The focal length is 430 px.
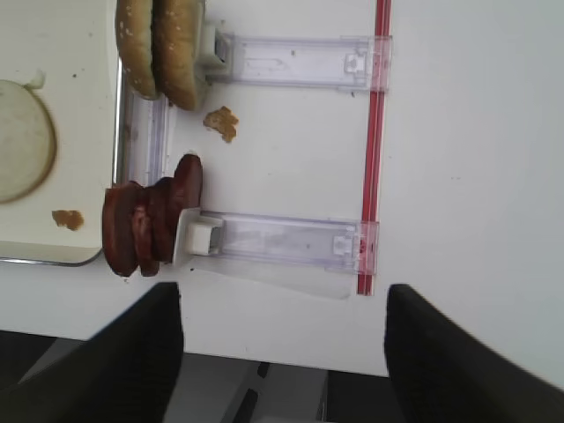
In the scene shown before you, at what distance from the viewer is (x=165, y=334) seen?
0.10 m

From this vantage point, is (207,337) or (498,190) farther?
(207,337)

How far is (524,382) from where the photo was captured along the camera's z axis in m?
0.07

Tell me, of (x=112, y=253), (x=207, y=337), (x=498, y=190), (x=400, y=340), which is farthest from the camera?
(x=207, y=337)

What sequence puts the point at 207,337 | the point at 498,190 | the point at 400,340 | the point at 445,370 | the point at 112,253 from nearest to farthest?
the point at 445,370 < the point at 400,340 < the point at 112,253 < the point at 498,190 < the point at 207,337

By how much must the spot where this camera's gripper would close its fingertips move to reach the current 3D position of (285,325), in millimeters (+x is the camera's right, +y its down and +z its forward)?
(1, 61, 200)

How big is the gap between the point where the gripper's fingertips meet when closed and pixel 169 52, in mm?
188

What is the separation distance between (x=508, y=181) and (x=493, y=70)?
0.08 metres

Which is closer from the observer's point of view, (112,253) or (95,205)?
(112,253)

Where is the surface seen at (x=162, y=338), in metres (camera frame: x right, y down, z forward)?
(-0.029, 0.033, 0.102)

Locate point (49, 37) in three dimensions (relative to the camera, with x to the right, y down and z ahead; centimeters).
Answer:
(-18.2, -12.5, 33.6)

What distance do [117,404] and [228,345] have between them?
0.26 m

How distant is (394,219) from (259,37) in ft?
0.55

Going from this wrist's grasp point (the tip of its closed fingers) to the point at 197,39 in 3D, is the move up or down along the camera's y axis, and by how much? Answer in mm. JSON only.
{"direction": "up", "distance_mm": 129}

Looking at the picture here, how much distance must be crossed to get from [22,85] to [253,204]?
0.20m

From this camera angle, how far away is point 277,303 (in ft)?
1.05

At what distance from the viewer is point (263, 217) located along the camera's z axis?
321mm

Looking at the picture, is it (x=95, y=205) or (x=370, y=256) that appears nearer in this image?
(x=370, y=256)

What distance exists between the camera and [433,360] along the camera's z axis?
0.09 metres

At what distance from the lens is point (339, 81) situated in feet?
1.03

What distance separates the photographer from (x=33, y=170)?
327 mm

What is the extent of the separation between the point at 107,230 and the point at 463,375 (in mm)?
230

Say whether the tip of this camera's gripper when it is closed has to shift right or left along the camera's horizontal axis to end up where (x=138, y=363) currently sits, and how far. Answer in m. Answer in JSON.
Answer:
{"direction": "left", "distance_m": 0.030}

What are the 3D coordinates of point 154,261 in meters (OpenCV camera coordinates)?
(-0.086, 0.042, 0.285)

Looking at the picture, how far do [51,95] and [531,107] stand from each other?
0.35 meters

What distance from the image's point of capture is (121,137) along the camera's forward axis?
0.32 meters

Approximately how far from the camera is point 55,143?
33.5cm
